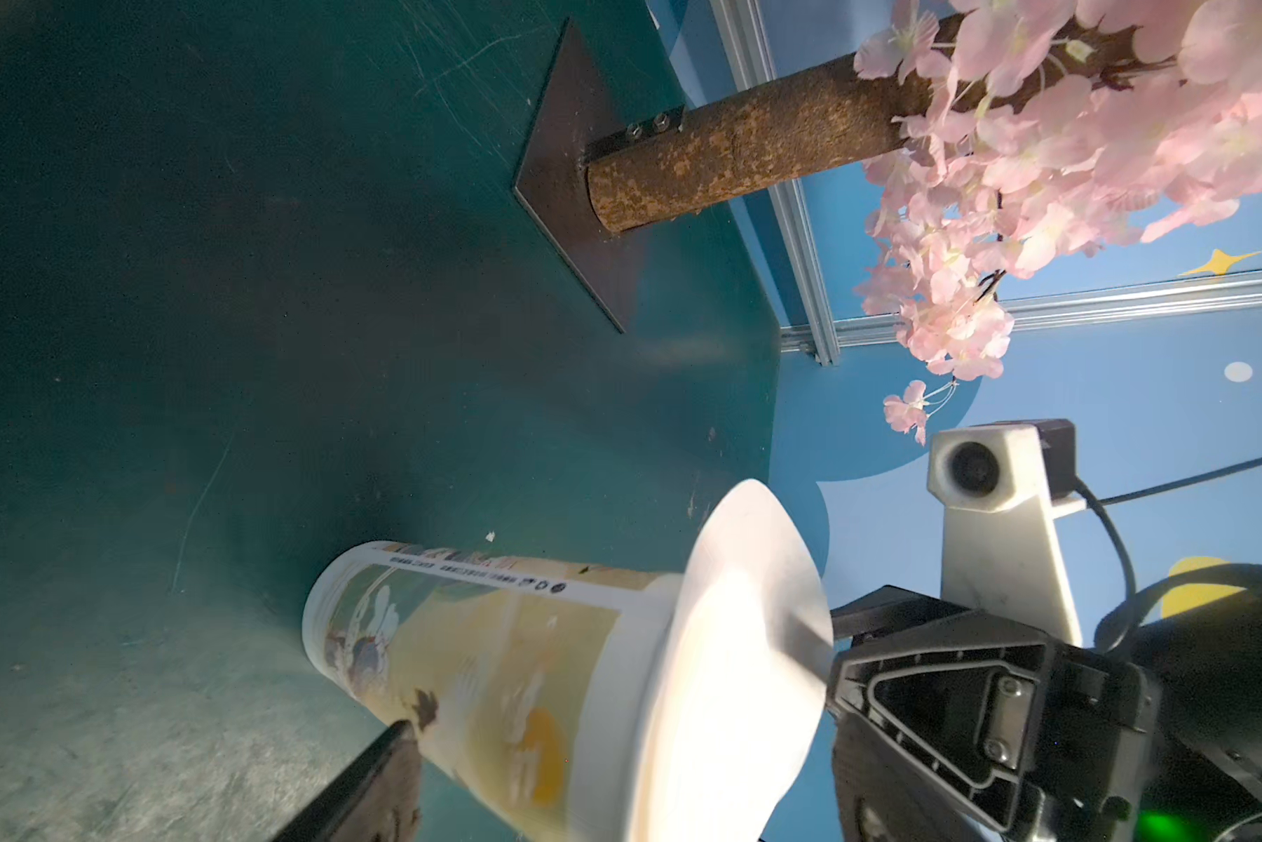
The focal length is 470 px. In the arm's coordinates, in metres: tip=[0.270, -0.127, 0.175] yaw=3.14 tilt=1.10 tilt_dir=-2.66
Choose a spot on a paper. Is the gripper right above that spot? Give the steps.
Paper: pixel (749, 620)
Where the gripper would land: (254, 572)
Error right in the picture ≈ 0.049 m
Error up in the picture ≈ 0.000 m
Picture right, in the arm's axes = (cos(yaw), sin(yaw)) = (cos(3.14), sin(3.14)) = (-1.000, 0.002)
Picture up, in the arm's axes = (-sin(yaw), cos(yaw)) = (-0.002, -1.000)
Move = error right × picture right + error up × picture up = 0.049 × (-1.000, 0.002) + 0.000 × (-0.002, -1.000) = (-0.049, 0.000) m
New position = tip + move = (0.270, -0.127) + (-0.049, 0.000) = (0.221, -0.127) m
Length of the move = √((-0.049)² + 0.000²) = 0.049 m
Lined up (within 0.02 m)? 0.049 ≥ 0.02, so no
